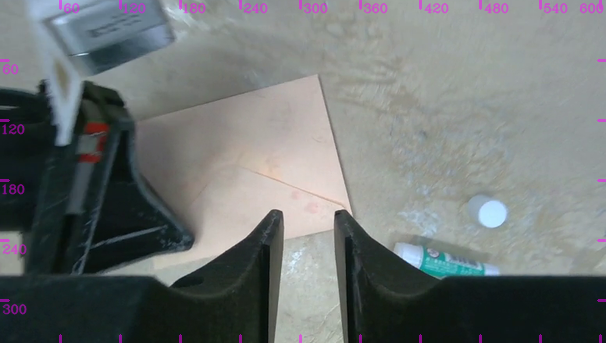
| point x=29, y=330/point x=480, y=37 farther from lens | point x=480, y=37 |
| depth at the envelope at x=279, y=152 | 9.9 in |
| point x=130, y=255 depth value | 8.8 in |
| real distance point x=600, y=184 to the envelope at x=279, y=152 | 9.5 in |
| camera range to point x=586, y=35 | 9.1 in |
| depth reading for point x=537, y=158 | 9.6 in |
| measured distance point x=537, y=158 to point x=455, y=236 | 3.2 in |
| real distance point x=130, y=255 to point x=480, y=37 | 11.1 in |
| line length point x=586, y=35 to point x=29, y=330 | 12.6 in |
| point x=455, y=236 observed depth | 10.0 in |
